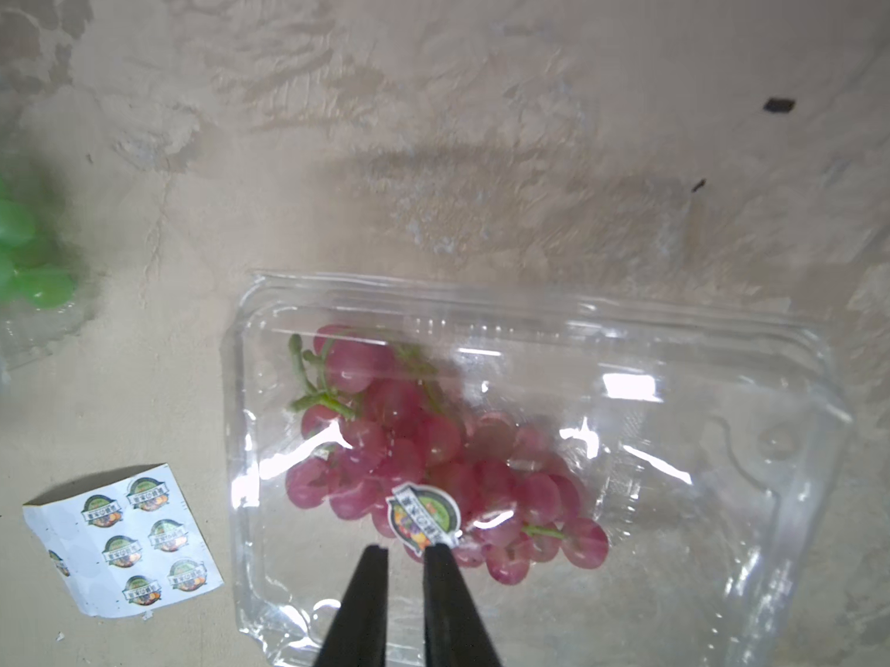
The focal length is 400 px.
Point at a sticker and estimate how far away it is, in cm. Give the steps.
Position in the image: (423, 517)
Opposite edges: (390, 525), (459, 507)
Size in pixels = sqrt((459 - 390)**2 + (525 - 507)**2) = 71 px
Actual size ~ 2.8 cm
Distance = focal length * actual size / size in pixels = 400 * 2.8 / 71 = 15.8 cm
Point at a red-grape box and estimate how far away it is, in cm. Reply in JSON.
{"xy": [642, 455], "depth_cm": 17.3}
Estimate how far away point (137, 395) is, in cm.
21.3
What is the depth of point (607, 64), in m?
0.143
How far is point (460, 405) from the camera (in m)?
0.178
